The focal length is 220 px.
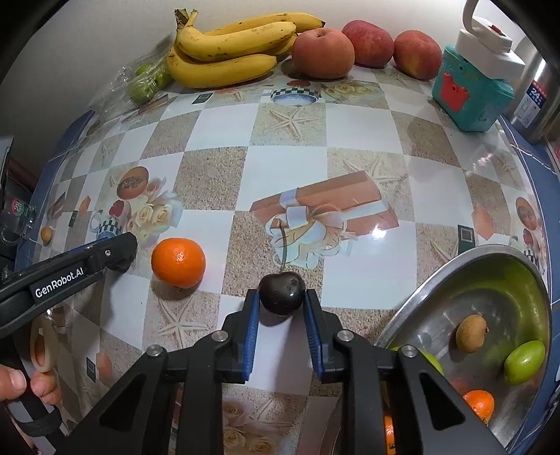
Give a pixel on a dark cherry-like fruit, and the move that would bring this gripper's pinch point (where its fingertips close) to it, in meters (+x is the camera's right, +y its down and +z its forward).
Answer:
(281, 292), offset (0.000, -0.008, -0.013)

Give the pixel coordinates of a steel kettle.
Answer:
(536, 101)

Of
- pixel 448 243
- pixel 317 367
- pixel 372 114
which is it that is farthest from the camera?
pixel 372 114

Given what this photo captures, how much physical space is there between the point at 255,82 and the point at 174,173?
14.9 centimetres

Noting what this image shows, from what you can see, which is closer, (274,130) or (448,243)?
(448,243)

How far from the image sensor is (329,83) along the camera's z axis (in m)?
0.19

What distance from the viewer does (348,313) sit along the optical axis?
125 millimetres

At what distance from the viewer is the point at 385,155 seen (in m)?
0.15

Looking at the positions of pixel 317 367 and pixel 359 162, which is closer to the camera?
pixel 317 367

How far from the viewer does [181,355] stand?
0.07 metres

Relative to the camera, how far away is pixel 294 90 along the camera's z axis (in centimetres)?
19.0

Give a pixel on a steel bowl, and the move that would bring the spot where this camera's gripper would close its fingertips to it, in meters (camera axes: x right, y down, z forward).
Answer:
(437, 277), offset (0.085, -0.017, -0.037)

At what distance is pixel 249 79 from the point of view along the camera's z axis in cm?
21.0

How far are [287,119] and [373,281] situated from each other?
6.19 inches

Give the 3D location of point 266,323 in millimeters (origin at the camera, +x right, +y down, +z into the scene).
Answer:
(-8, 53, 131)

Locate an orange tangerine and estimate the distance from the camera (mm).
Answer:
[177,258], 118 mm

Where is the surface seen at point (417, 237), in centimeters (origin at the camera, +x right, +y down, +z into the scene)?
(9.9, -0.2, 13.0)

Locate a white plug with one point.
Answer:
(488,55)

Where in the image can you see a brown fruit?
[472,331]

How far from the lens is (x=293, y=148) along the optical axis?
0.544 ft

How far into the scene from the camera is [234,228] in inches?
6.02

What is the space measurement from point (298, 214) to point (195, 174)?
0.324 feet

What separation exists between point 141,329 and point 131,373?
111 millimetres
